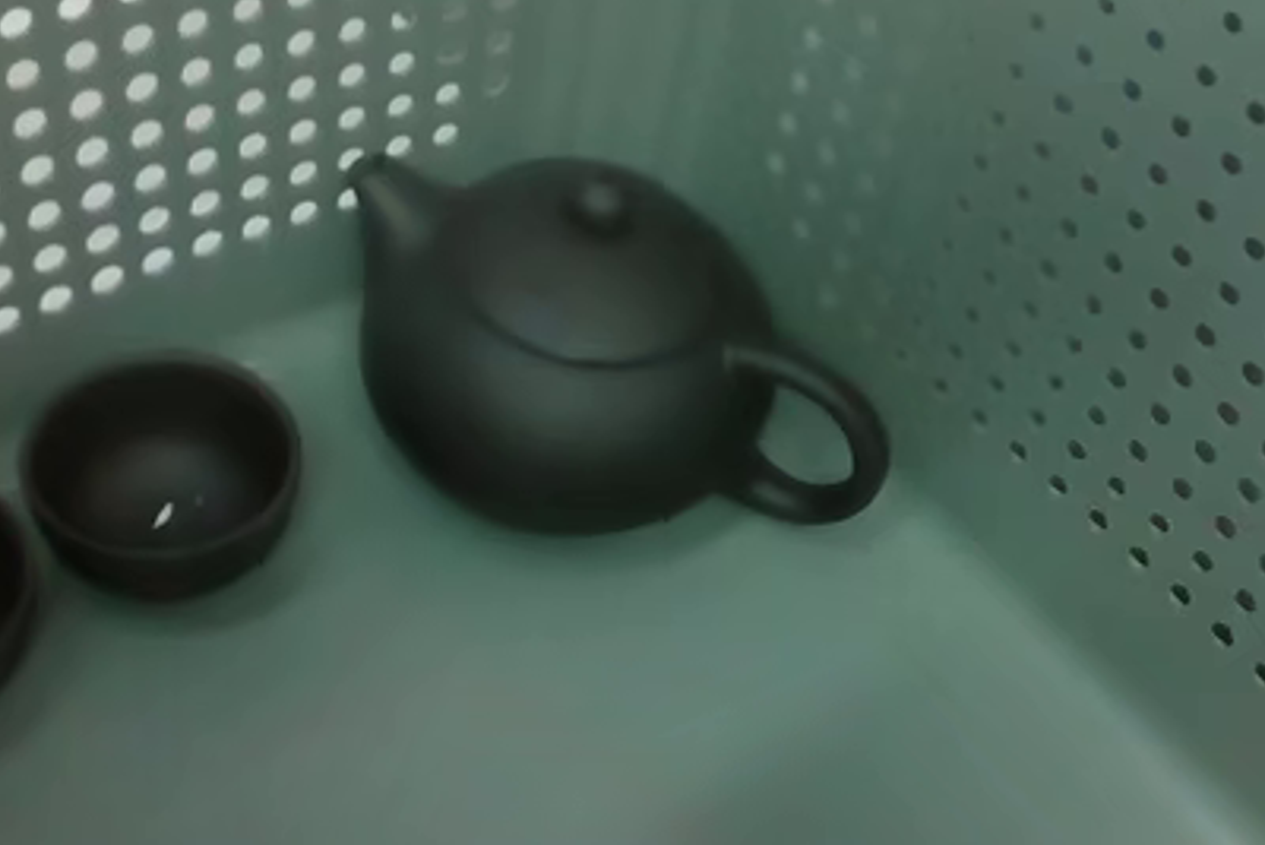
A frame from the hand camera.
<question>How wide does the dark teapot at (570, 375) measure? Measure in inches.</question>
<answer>3.3</answer>
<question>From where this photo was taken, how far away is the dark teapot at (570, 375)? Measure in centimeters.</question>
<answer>34.5</answer>
